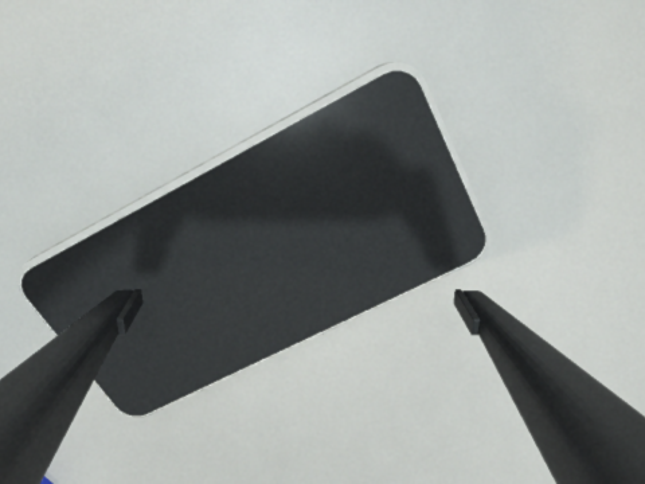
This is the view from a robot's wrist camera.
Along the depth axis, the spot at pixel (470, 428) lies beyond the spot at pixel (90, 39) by 6 cm.
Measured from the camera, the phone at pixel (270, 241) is 17 cm away.
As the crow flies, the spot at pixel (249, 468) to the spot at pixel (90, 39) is 16 cm.
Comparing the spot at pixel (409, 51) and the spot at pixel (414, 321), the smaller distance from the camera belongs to the spot at pixel (409, 51).
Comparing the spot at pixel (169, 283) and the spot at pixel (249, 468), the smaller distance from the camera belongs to the spot at pixel (169, 283).
